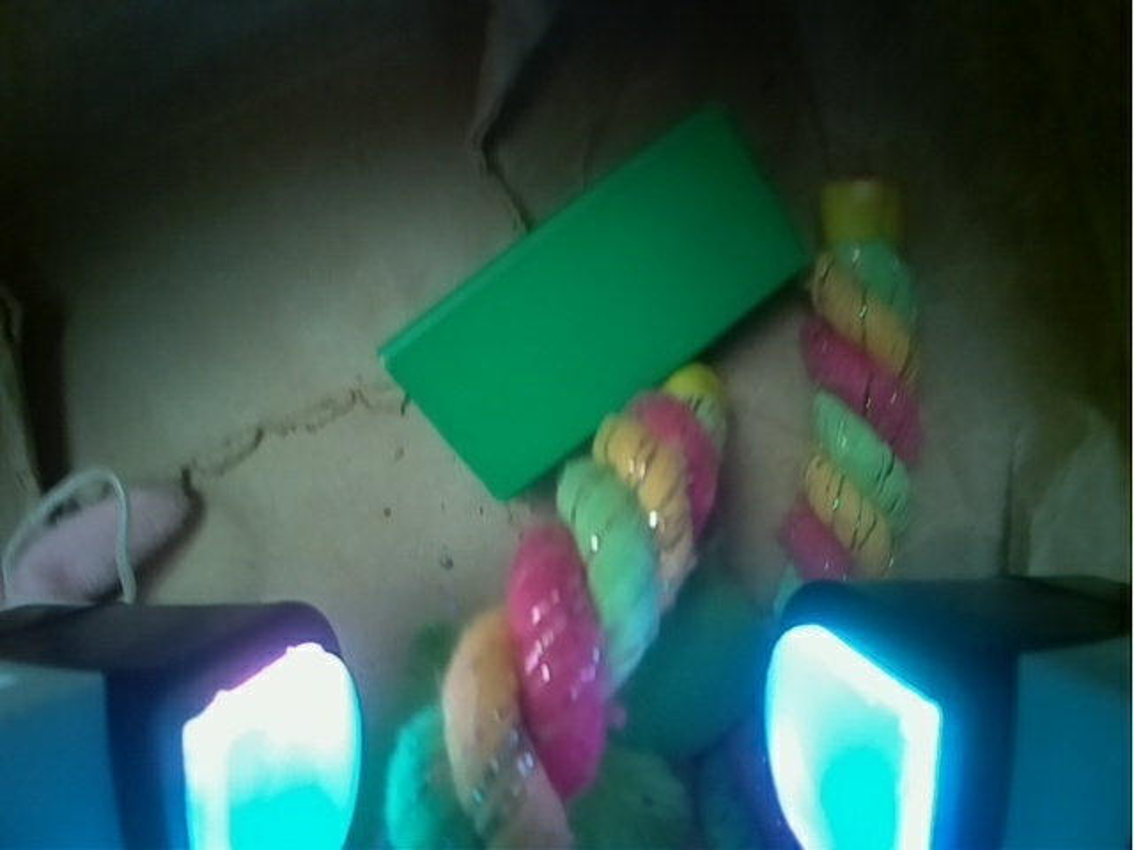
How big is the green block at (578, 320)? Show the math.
Actual size ≈ 6.1 cm
Edges: (438, 430), (761, 178)
Size in the image = sqrt((761 - 438)^2 + (430 - 178)^2) = 410 px
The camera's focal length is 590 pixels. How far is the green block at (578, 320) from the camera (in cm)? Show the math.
Depth = focal length * actual size / size in the image = 590 * 6.1 / 410 = 8.8 cm
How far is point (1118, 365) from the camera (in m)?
0.07
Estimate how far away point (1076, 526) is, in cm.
8.2
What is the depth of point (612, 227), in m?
0.08
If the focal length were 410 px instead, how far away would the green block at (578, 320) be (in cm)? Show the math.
Depth = focal length * actual size / size in the image = 410 * 6.1 / 410 = 6.1 cm
